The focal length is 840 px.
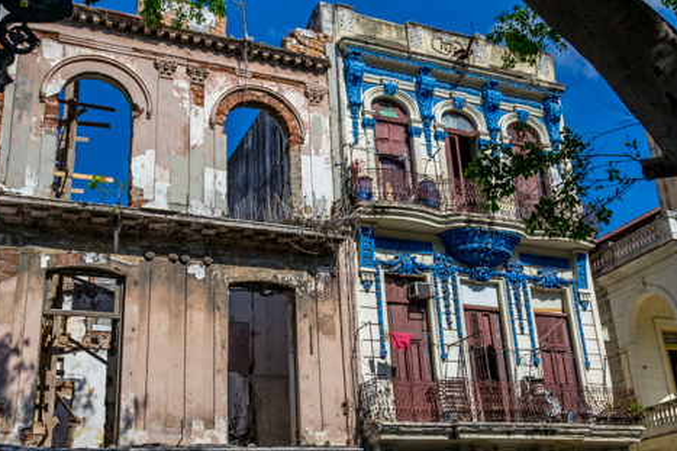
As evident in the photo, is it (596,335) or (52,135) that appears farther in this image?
(596,335)

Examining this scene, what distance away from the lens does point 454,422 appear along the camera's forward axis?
14711mm

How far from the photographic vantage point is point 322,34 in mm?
17628

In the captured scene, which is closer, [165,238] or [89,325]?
[165,238]

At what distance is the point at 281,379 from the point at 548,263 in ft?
21.1

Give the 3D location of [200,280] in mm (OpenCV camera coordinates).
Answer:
(-2402, 959, 14722)

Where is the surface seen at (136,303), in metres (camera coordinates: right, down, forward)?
(-3.36, 1.30, 14.10)

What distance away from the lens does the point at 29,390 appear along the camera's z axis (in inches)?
513

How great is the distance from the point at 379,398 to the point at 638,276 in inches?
330

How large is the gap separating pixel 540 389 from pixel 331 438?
4.34m

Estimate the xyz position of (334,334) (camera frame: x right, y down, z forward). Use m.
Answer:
(-0.08, 1.99, 15.42)

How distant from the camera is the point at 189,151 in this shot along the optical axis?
15.6m

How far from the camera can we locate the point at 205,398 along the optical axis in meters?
14.0

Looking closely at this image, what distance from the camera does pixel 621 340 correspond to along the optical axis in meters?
20.0

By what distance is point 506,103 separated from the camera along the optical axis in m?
19.0

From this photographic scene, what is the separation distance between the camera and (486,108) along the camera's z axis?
18.7m

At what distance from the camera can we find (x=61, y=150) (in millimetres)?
18305

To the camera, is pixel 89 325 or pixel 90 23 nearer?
pixel 90 23

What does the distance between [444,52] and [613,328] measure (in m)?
7.89

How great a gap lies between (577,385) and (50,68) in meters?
11.8

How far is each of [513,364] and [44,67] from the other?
1040cm
